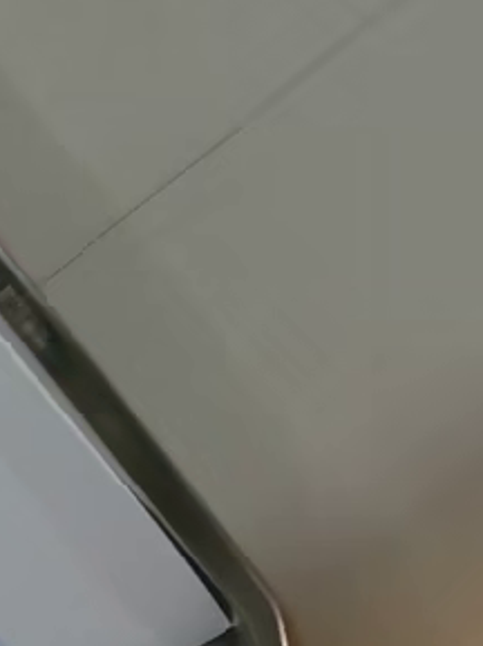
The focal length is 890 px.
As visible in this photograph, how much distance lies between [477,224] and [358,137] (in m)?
0.04

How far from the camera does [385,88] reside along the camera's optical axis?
266 millimetres

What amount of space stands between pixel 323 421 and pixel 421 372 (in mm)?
33

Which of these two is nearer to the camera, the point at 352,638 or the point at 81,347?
the point at 81,347

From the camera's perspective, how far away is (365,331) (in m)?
0.27

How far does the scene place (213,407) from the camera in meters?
0.28

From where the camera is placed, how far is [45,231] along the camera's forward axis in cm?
26.9

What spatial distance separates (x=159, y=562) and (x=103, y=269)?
9.3 cm

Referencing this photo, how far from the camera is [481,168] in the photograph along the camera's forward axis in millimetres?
269

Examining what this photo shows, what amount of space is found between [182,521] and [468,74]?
152 mm

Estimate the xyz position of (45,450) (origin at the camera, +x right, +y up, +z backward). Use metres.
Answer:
(-0.061, -0.040, -0.271)

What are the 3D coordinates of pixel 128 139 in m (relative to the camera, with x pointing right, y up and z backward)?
(-0.034, 0.054, -0.267)

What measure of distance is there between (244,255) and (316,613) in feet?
0.38

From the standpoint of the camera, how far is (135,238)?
0.885 ft

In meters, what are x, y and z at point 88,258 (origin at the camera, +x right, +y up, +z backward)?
(-0.047, 0.019, -0.270)

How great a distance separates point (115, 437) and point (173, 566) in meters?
0.06

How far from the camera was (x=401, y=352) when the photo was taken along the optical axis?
0.900 feet

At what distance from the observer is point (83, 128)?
26.6 centimetres

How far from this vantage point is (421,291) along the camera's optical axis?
10.72 inches
